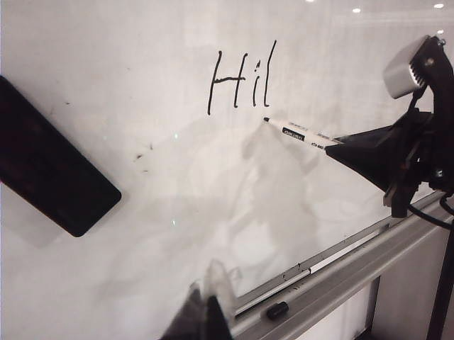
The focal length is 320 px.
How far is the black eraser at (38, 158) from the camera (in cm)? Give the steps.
Physical span ≈ 4.8 cm
Edge pixels: (10, 187), (62, 135)
Span in pixels = sqrt((62 - 10)^2 + (187 - 135)^2) = 74 px
Depth = focal length * physical span / span in pixels = 320 * 4.8 / 74 = 20.8 cm
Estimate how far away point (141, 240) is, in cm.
31.9
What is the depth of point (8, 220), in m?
0.240
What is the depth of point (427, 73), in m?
0.244
